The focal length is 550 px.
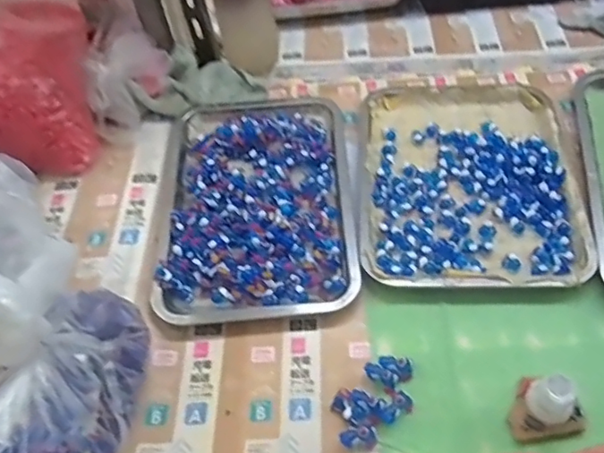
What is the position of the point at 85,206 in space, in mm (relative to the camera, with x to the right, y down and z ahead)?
(-249, -23, 653)

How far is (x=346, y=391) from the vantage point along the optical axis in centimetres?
49.5

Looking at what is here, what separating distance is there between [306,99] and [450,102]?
193 millimetres

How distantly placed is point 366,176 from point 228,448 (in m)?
0.327

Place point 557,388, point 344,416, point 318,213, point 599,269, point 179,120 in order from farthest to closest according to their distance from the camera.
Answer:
point 179,120, point 318,213, point 599,269, point 344,416, point 557,388

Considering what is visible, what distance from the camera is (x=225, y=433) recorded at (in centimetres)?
49.8

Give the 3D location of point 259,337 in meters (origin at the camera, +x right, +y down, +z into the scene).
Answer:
(-0.041, 0.110, 0.551)

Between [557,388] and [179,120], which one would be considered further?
[179,120]

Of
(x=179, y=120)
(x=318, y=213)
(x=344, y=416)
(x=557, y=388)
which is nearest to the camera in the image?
(x=557, y=388)

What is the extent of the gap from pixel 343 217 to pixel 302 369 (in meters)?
0.176

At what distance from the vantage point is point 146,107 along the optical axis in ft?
2.336

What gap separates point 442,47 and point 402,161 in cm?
24.4

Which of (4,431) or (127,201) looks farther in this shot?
(127,201)

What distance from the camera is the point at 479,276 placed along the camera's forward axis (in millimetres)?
545

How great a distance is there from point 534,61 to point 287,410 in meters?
0.582

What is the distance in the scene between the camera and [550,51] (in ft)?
2.544

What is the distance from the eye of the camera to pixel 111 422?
467 millimetres

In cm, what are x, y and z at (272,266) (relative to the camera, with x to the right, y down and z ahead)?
(-3.0, 4.1, 57.0)

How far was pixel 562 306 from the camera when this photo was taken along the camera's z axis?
0.529 metres

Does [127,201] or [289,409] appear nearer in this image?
[289,409]

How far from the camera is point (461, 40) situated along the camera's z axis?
79.7cm

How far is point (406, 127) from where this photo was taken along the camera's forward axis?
27.51 inches

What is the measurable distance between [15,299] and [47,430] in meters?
0.107
